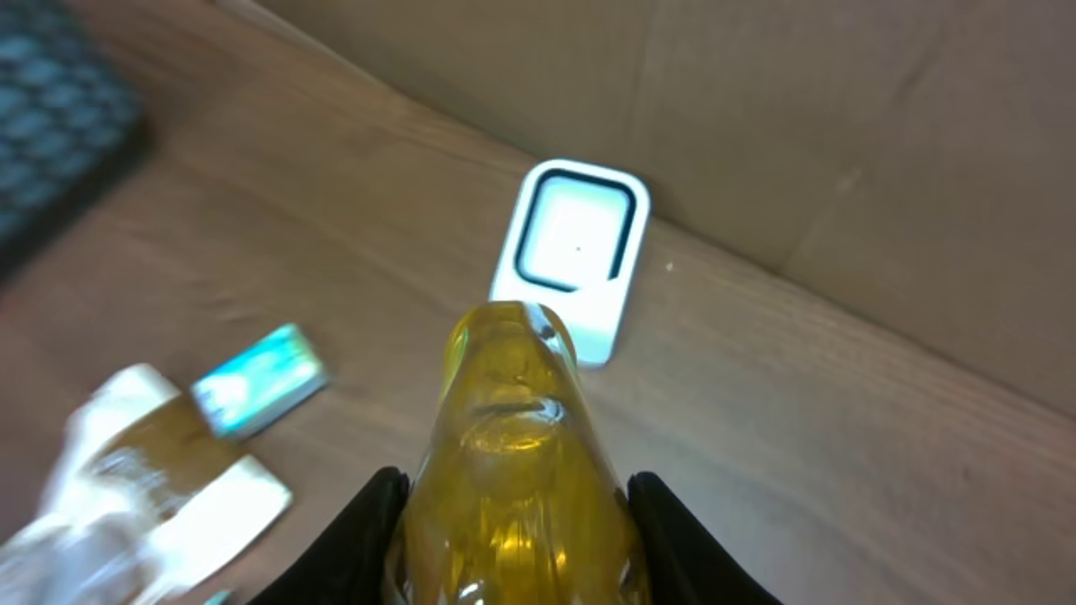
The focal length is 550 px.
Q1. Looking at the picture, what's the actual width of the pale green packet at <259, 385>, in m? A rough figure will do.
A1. 0.05m

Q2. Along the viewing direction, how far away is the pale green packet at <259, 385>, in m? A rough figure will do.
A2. 0.38m

